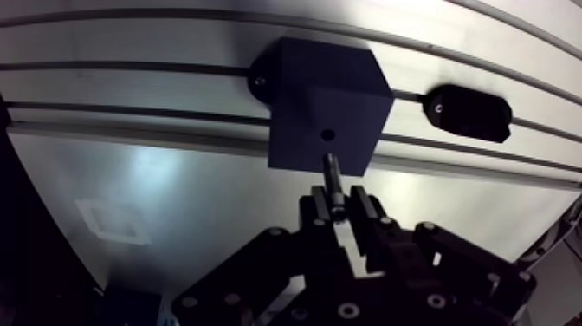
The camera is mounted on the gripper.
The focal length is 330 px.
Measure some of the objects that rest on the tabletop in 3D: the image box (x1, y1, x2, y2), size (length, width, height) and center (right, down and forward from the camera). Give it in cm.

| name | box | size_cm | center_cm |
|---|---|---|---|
| black plastic part | [423, 85, 513, 143] | [9.9, 3.7, 3.5] | [16.9, -4.5, 26.8] |

